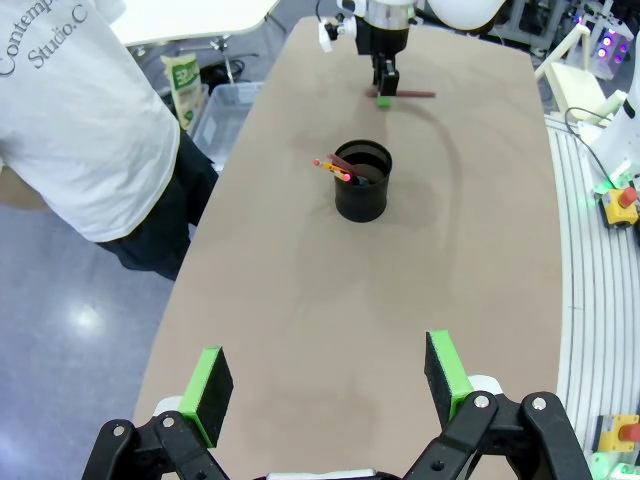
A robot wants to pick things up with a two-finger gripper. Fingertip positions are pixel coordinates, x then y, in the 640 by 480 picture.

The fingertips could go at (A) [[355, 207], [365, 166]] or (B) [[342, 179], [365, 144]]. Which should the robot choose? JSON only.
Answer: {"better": "A", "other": "finger_hits_object"}

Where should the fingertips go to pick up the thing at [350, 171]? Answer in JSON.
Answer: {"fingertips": [[330, 200], [380, 173]]}

